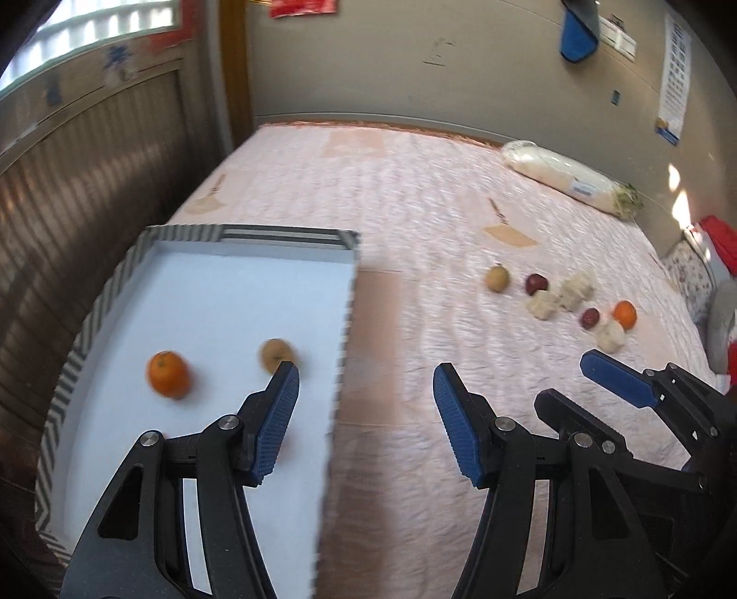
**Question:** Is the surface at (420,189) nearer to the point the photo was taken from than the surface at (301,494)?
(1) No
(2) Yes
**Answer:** (1) No

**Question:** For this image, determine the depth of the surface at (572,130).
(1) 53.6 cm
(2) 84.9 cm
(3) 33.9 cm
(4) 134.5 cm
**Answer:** (1) 53.6 cm

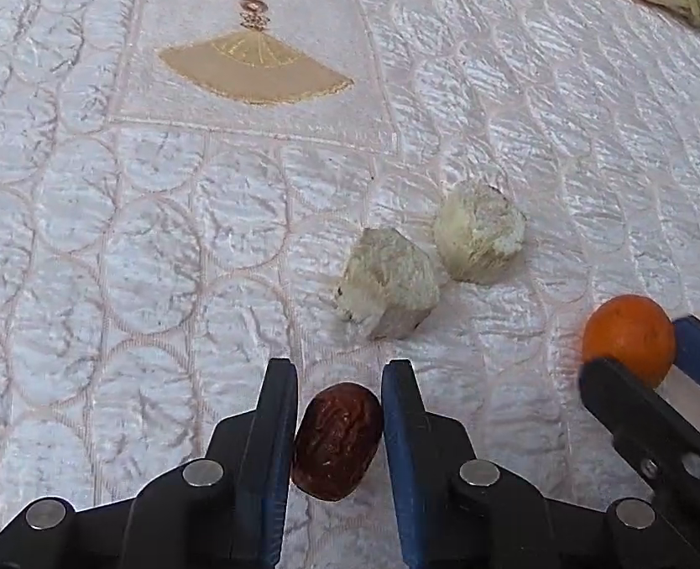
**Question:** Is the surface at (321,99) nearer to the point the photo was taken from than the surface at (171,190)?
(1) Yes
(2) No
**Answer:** (2) No

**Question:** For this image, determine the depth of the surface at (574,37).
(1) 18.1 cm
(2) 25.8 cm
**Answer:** (2) 25.8 cm

